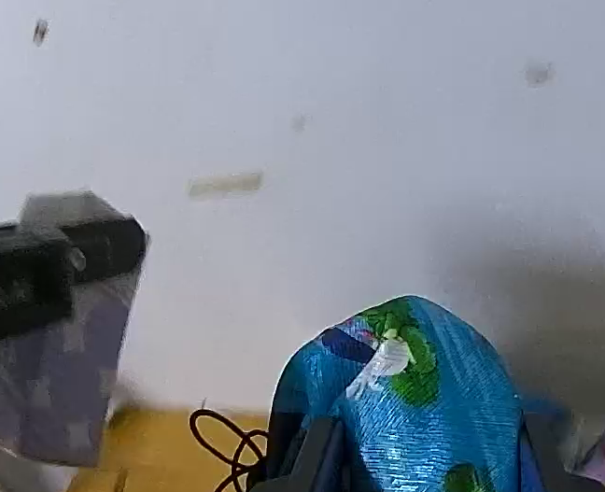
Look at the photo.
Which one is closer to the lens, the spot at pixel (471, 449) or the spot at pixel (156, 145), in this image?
The spot at pixel (471, 449).

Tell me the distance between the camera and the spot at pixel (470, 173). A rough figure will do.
Approx. 303mm.

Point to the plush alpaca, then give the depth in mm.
I don't see the plush alpaca anywhere in the frame.

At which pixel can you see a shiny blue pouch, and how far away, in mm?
(422, 455), 90mm

